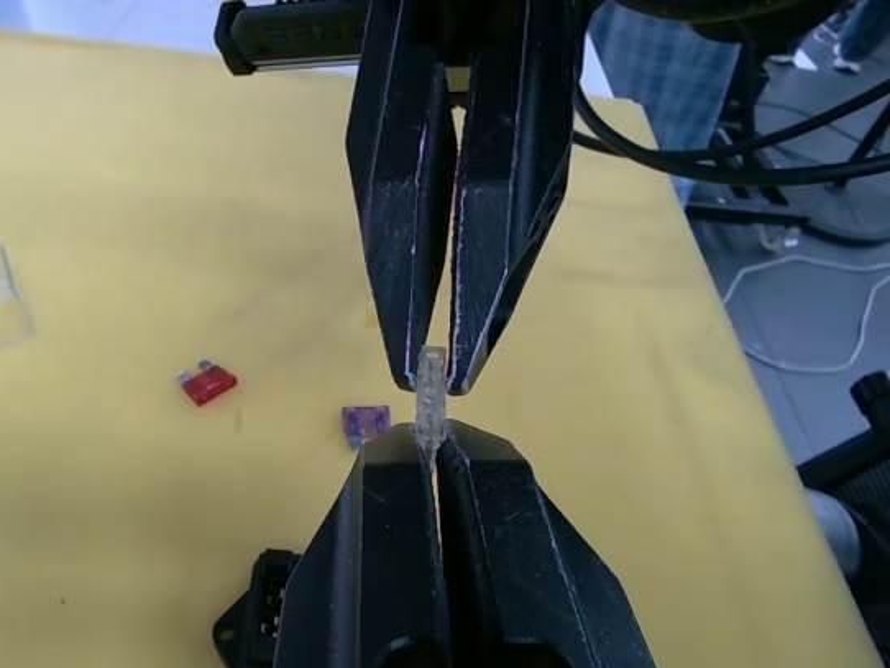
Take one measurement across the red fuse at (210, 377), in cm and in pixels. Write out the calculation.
Real span ≈ 1.7 cm
Opposite edges: (185, 393), (225, 369)
Span in the image = √((225 - 185)² + (393 - 369)²) = 47 px
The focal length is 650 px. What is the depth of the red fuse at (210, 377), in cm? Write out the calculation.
Distance = focal length · real span / span in the image = 650 · 1.7 / 47 = 23.5 cm
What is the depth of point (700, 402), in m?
0.27
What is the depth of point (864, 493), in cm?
41.4
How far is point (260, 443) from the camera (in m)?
0.23
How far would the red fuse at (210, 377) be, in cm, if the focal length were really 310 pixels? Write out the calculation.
Distance = focal length · real span / span in the image = 310 · 1.7 / 47 = 11.2 cm
